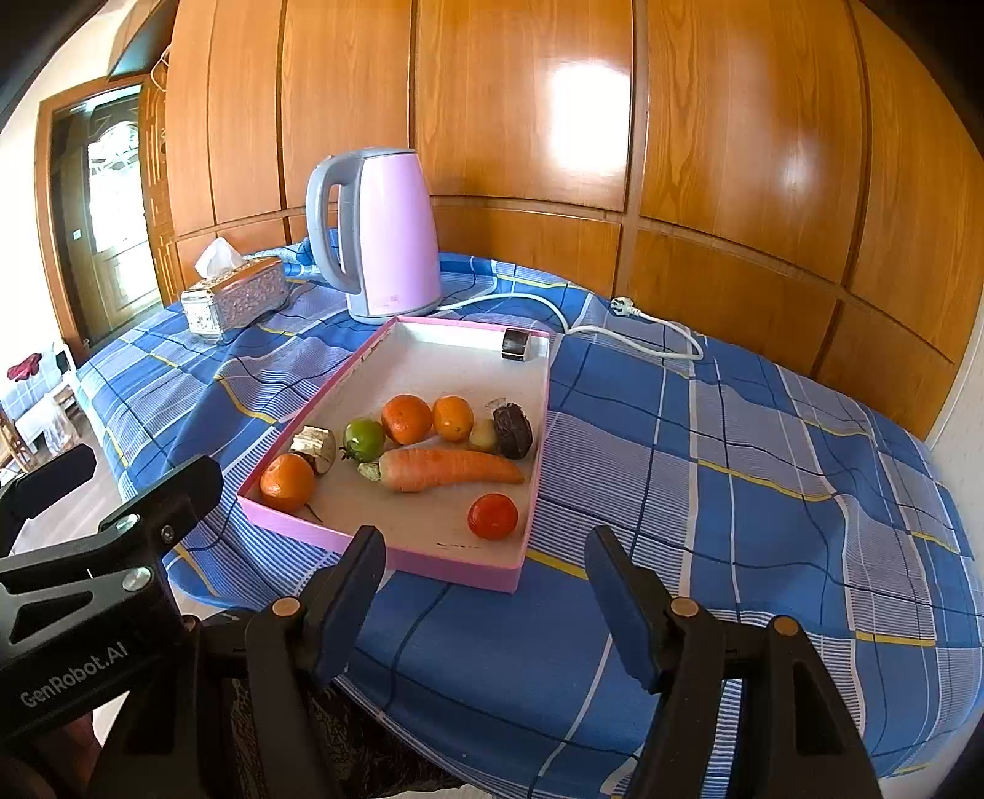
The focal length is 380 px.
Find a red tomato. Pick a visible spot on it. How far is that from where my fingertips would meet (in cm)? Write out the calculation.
Where the fingertips would meet: pixel (487, 533), depth: about 12.9 cm
Red tomato: pixel (493, 517), depth: about 22.4 cm
Ahead = object depth - fingertip depth = 22.4 - 12.9 = 9.5 cm
Right of the fingertips: about 0.4 cm
Down from the fingertips: about 1.6 cm
Straight-line distance = sqrt(ahead^2 + right^2 + down^2) = sqrt(9.5^2 + 0.4^2 + 1.6^2) = 9.6 cm
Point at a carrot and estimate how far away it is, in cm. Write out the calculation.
Location: (401, 470)
Edges: (360, 472), (516, 466)
Size in pixels = sqrt((516 - 360)^2 + (472 - 466)^2) = 156 px
Real size: about 10.9 cm
Distance from the camera = focal length * real size / size in pixels = 380 * 10.9 / 156 = 26.6 cm
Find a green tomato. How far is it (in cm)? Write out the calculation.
Location: (363, 442)
Edges: (343, 440), (385, 440)
Size in pixels = 385 - 343 = 42 px
Real size: about 3.1 cm
Distance from the camera = focal length * real size / size in pixels = 380 * 3.1 / 42 = 28.0 cm
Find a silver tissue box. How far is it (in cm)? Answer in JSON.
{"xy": [223, 303], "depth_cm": 46.0}
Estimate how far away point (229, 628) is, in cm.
6.3
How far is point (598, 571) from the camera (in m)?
0.099
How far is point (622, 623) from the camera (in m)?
0.079
